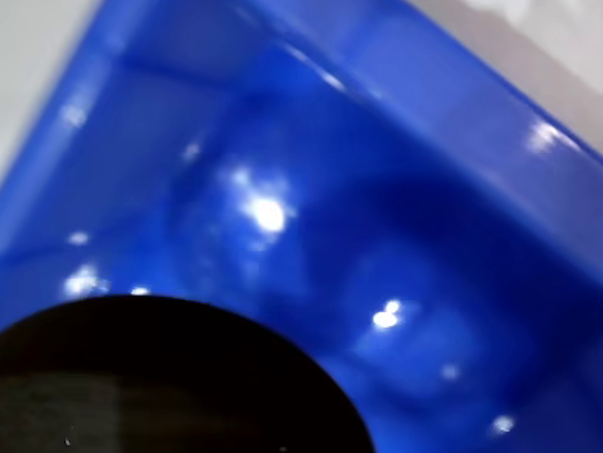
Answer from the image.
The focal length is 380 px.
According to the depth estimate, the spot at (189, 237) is 168 mm from the camera.
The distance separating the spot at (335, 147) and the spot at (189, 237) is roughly 75 mm.
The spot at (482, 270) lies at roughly 140 mm from the camera.
